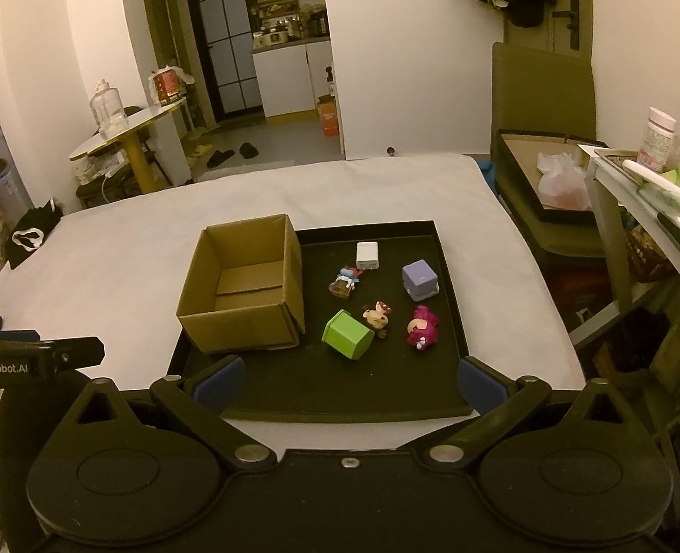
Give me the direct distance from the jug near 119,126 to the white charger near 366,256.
96.7 cm.
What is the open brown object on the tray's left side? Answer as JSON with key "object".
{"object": "cardboard box"}
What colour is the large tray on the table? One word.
Black
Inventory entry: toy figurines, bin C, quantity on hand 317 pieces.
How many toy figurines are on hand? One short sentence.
There are 317 pieces on hand.
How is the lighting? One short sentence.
The lighting is rather dim with a warm, yellowish tint.
